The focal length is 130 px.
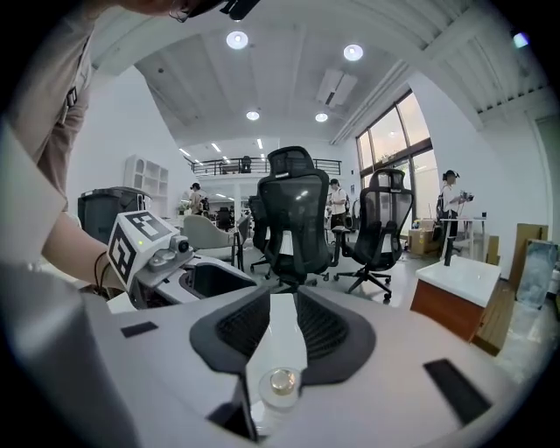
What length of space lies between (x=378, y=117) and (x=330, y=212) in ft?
13.755

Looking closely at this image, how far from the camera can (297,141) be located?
5.505m

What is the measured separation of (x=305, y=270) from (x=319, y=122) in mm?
6528

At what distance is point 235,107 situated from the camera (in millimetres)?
4132

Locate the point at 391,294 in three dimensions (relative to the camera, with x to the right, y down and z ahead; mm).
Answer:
(1073, 704, 1000)

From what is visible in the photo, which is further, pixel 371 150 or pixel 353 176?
pixel 353 176

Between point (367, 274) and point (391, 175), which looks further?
point (367, 274)

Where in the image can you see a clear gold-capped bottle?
(280, 385)

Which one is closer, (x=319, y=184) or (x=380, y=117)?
(x=319, y=184)

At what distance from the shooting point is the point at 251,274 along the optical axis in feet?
5.429

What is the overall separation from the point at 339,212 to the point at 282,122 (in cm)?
477.2

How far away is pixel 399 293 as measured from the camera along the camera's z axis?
988mm

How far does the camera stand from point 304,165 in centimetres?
75.1

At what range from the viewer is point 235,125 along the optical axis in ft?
15.740

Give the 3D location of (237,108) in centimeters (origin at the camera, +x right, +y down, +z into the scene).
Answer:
(-182.8, -464.5, 418.2)

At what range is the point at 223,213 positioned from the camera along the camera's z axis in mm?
4681

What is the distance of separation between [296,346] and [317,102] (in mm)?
6311

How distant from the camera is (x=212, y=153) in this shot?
18.135ft
